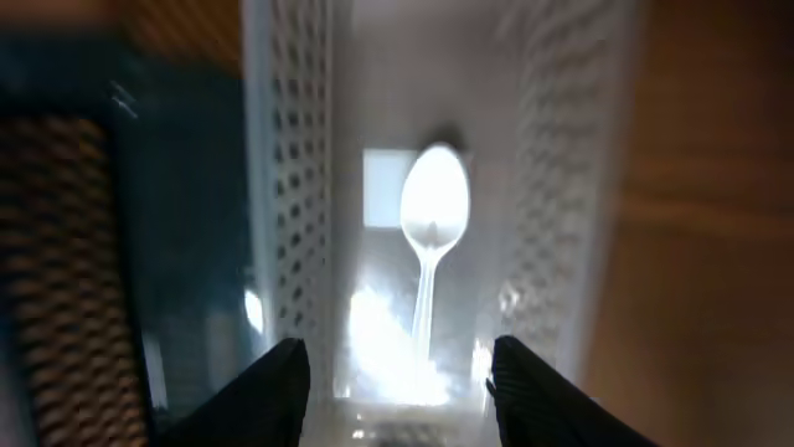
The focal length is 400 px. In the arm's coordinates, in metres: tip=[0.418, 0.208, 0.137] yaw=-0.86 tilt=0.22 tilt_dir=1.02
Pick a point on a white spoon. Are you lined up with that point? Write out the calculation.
White spoon: at (434, 206)
Where the gripper would land: (411, 225)
Gap right in the picture ≈ 0.013 m
Gap up in the picture ≈ 0.012 m
Picture right, in the arm's axes = (cos(yaw), sin(yaw)) = (cos(-0.86), sin(-0.86)) = (0.652, -0.758)
Picture up, in the arm's axes = (-sin(yaw), cos(yaw)) = (0.758, 0.652)
Move = gap right × picture right + gap up × picture up = 0.013 × (0.652, -0.758) + 0.012 × (0.758, 0.652) = (0.018, -0.002) m
Target = tip + move = (0.418, 0.208) + (0.018, -0.002) = (0.436, 0.206) m
Distance to move = √(0.018² + (-0.002)²) = 0.018 m
Lined up (within 0.02 m)? 0.018 < 0.02, so yes
